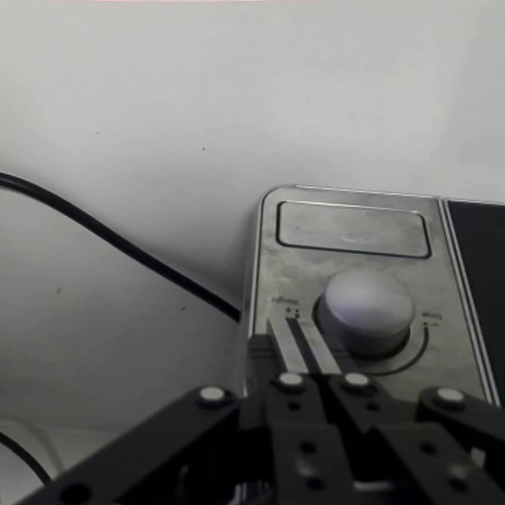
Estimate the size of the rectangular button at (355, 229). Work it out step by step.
Physical span: about 6.1 cm
Opposite edges: (277, 222), (427, 236)
Span in the image = sqrt((427 - 277)^2 + (236 - 222)^2) = 151 px
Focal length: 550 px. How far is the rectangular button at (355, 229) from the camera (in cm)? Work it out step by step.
Distance from the camera = focal length * physical span / span in the image = 550 * 6.1 / 151 = 22.2 cm
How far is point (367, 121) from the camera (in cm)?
23.3
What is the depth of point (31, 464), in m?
0.460
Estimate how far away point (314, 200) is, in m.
0.237
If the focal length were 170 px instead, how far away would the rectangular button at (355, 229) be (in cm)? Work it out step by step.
Distance from the camera = focal length * physical span / span in the image = 170 * 6.1 / 151 = 6.9 cm
